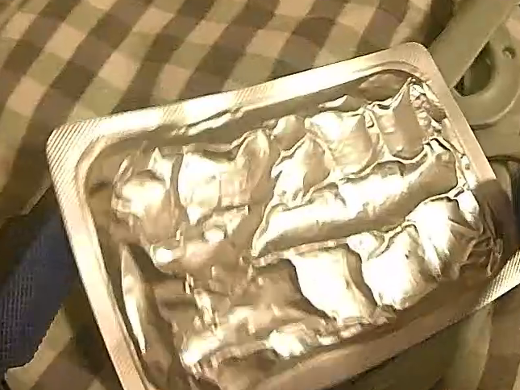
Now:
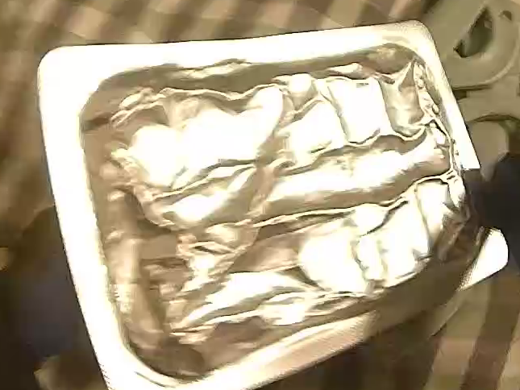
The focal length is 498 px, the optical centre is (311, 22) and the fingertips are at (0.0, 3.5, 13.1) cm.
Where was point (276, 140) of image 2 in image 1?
[270, 181]
